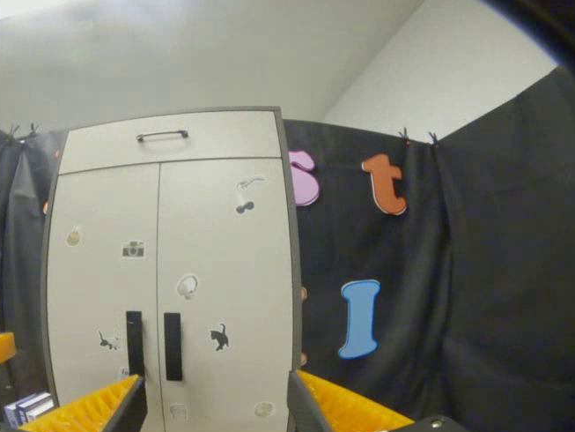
Prompt: Which has the larger distance to the camera, pixel column 373, row 155 or pixel column 144, row 80? Answer in a sentence.
Response: Checking pixel column 373, row 155 against pixel column 144, row 80, the farther from the camera turns out to be pixel column 144, row 80.

Prompt: What is the distance between the camera and pixel column 60, row 294? Answer in a sentence.
Response: From where the picture was taken, pixel column 60, row 294 is about 399 mm away.

Prompt: Checking: how far is pixel column 144, row 80 from pixel column 373, row 155? Answer in a sentence.
Response: The actual distance between pixel column 144, row 80 and pixel column 373, row 155 is close to 1800 mm.

Prompt: If I'm looking through this camera, how far away is pixel column 61, row 171? Answer in a sentence.
Response: In this image, the depth of pixel column 61, row 171 is roughly 475 mm.

Prompt: Tell me how far into the scene pixel column 2, row 263 sits, measured from the camera. Tell me briefly.
Response: Pixel column 2, row 263 sits 545 mm from the camera.

